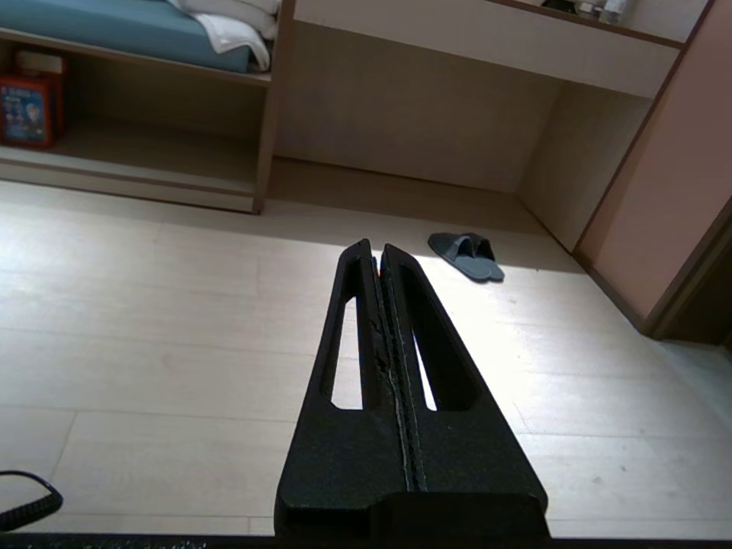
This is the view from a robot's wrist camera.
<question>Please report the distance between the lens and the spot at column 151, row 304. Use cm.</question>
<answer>It's roughly 112.8 cm from the lens.</answer>
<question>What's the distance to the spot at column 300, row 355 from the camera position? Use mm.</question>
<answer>It's 1112 mm away.</answer>
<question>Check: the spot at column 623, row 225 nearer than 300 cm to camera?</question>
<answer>yep</answer>
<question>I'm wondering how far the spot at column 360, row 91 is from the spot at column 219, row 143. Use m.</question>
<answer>~0.590 m</answer>
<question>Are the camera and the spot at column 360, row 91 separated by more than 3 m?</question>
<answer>nope</answer>
